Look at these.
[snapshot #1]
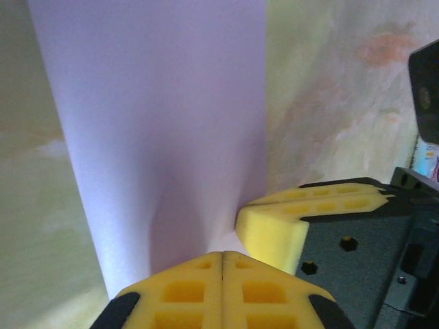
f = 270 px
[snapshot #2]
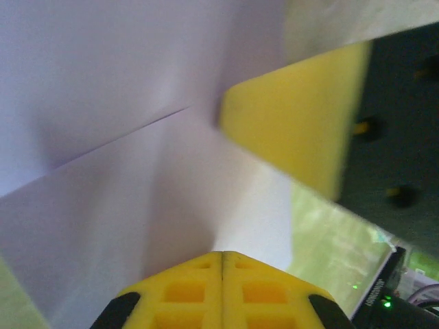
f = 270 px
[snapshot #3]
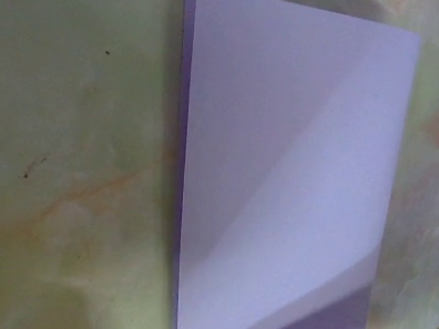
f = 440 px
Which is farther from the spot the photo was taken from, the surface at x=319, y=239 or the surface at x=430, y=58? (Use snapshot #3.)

The surface at x=430, y=58.

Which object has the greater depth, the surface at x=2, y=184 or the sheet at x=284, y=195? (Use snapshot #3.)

The sheet at x=284, y=195.

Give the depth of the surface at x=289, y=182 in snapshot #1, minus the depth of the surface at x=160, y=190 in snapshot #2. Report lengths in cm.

8.5 cm.

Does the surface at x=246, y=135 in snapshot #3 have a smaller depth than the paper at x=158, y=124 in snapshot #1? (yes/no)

No.

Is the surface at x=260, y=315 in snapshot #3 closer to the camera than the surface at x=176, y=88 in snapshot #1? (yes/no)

No.

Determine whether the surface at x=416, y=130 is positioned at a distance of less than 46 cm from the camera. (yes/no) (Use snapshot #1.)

Yes.

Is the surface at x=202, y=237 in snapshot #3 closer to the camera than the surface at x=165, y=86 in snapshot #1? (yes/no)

No.

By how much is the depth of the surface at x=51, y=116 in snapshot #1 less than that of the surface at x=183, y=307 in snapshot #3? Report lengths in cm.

4.1 cm.

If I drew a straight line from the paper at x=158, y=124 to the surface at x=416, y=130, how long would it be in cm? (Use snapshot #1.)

About 38.7 cm.

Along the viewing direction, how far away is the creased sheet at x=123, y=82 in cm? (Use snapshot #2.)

About 6.3 cm.

